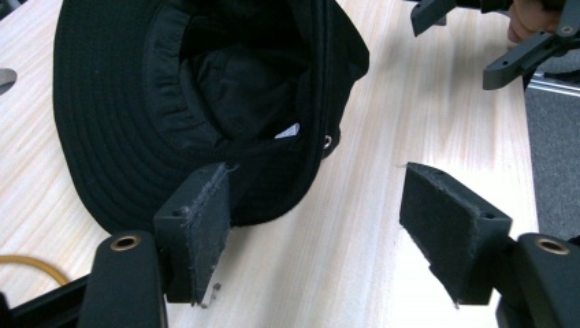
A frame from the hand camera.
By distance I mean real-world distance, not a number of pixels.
<question>Point (x=107, y=100) and point (x=204, y=309): distance?</question>
<answer>18.0 centimeters</answer>
<question>Which object has the greater depth, point (x=546, y=18) or point (x=126, y=22)?</question>
<answer>point (x=126, y=22)</answer>
<question>How far off is point (x=204, y=309) from whoever took this picture?</question>
<answer>19.0 centimeters</answer>
<question>Find the depth of the brim at pixel (x=137, y=170).</question>
<answer>21.4 centimeters</answer>
<question>Does point (x=335, y=238) appear closer to the camera than point (x=37, y=170) in this picture?</question>
<answer>yes</answer>
<question>Estimate the distance from the camera to point (x=107, y=100).</question>
<answer>24.0 centimeters</answer>
